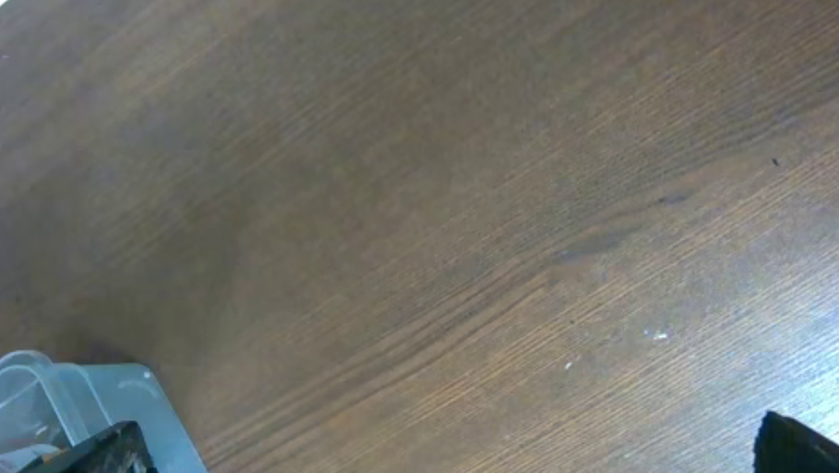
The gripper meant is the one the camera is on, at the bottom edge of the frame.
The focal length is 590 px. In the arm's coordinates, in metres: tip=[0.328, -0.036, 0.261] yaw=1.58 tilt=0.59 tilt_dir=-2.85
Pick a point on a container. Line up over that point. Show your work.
Container: pixel (35, 399)
Where the gripper would land: (511, 359)
Offset right in the picture ≈ -0.262 m
Offset up in the picture ≈ -0.024 m
Picture right, in the arm's axes = (cos(yaw), sin(yaw)) = (cos(1.58), sin(1.58)) = (-0.009, 1.000)
Picture up, in the arm's axes = (-sin(yaw), cos(yaw)) = (-1.000, -0.009)
Move = offset right × picture right + offset up × picture up = -0.262 × (-0.009, 1.000) + (-0.024) × (-1.000, -0.009) = (0.026, -0.262) m
Target = tip + move = (0.328, -0.036) + (0.026, -0.262) = (0.354, -0.298) m
Distance to move = √(0.026² + (-0.262)²) = 0.263 m
Lined up already (within 0.02 m)? 0.263 ≥ 0.02, so no
